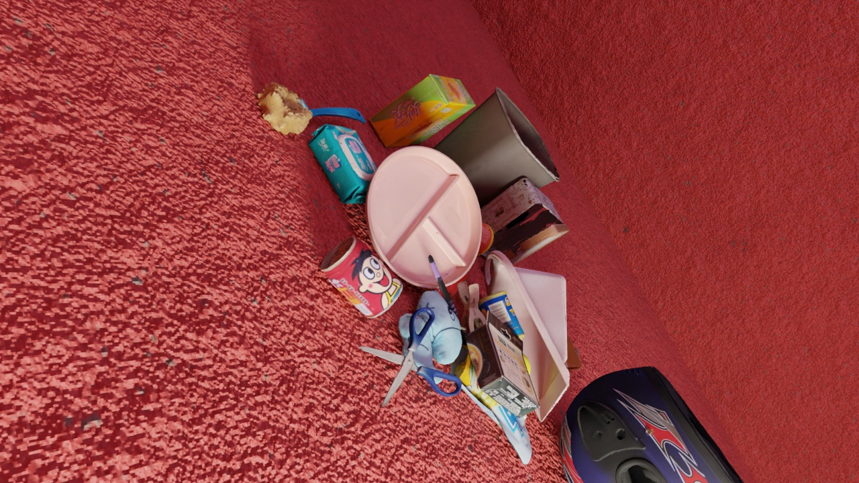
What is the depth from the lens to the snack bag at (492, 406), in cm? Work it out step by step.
Opposite edges: (453, 363), (530, 460)
Actual size across the line of sight ≈ 19.3 cm
Size in pixels = sqrt((530 - 453)^2 + (460 - 363)^2) = 124 px
Focal length ≈ 620 px
Depth = focal length * actual size / size in pixels = 620 * 19.3 / 124 = 96.5 cm
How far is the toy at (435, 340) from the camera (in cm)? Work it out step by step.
Opposite edges: (431, 290), (431, 367)
Actual size across the line of sight ≈ 11.3 cm
Size in pixels = 367 - 290 = 77 px
Depth = focal length * actual size / size in pixels = 620 * 11.3 / 77 = 91.0 cm
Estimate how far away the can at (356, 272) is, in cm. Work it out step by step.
Opposite edges: (332, 249), (391, 307)
Actual size across the line of sight ≈ 10.7 cm
Size in pixels = sqrt((391 - 332)^2 + (307 - 249)^2) = 83 px
Depth = focal length * actual size / size in pixels = 620 * 10.7 / 83 = 79.9 cm
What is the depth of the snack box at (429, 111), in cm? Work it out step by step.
Opposite edges: (379, 139), (462, 83)
Actual size across the line of sight ≈ 20.6 cm
Size in pixels = sqrt((462 - 379)^2 + (139 - 83)^2) = 100 px
Depth = focal length * actual size / size in pixels = 620 * 20.6 / 100 = 127.7 cm
